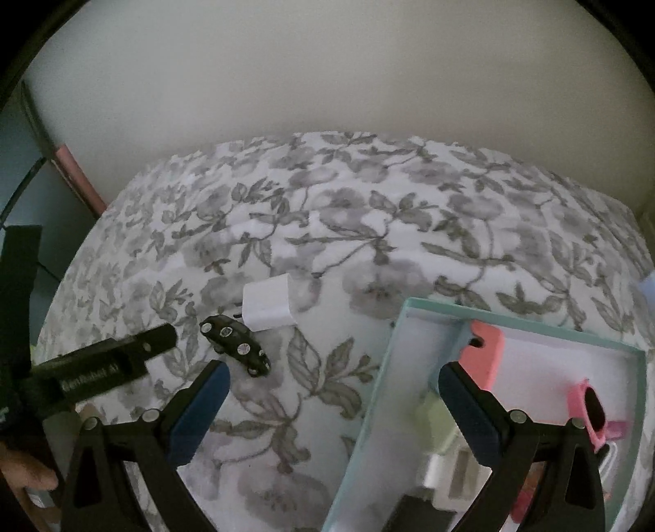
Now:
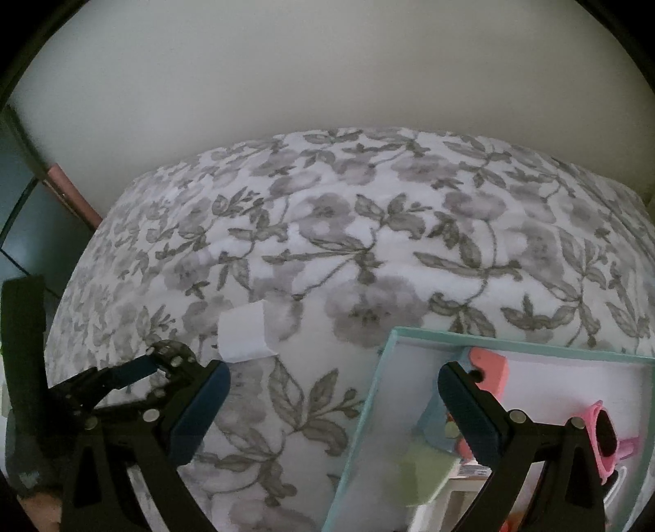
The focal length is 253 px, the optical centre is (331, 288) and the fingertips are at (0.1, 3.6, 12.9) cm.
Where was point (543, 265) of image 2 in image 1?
[534, 261]
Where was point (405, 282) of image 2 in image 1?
[414, 266]
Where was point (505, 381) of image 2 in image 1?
[501, 351]
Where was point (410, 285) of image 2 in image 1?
[418, 268]
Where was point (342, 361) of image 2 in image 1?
[357, 331]
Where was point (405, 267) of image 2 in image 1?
[414, 253]
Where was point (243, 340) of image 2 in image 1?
[266, 310]
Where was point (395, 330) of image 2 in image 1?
[407, 300]
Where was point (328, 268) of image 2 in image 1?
[347, 250]
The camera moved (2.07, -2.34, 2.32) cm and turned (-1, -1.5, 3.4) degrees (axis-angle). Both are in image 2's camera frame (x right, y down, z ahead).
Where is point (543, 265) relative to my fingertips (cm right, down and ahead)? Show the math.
Same point in image 1: (534, 261)
Lens distortion: too large to triangulate
Depth ~ 16.6 cm
Right of the camera ~ 18.9 cm
Down from the camera ~ -2.0 cm
Offset = (right, down, depth) - fingertips = (18.9, -2.0, 16.6) - (0.1, 3.6, 12.9) = (18.8, -5.6, 3.7) cm
Between the fingers? no
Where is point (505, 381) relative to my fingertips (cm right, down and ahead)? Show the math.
Same point in image 1: (501, 351)
Lens distortion: too large to triangulate
Depth ~ 12.0 cm
Right of the camera ~ 10.6 cm
Down from the camera ~ 5.7 cm
Offset = (right, down, depth) - fingertips = (10.6, 5.7, 12.0) - (0.1, 3.6, 12.9) = (10.5, 2.1, -0.9) cm
Between the fingers? no
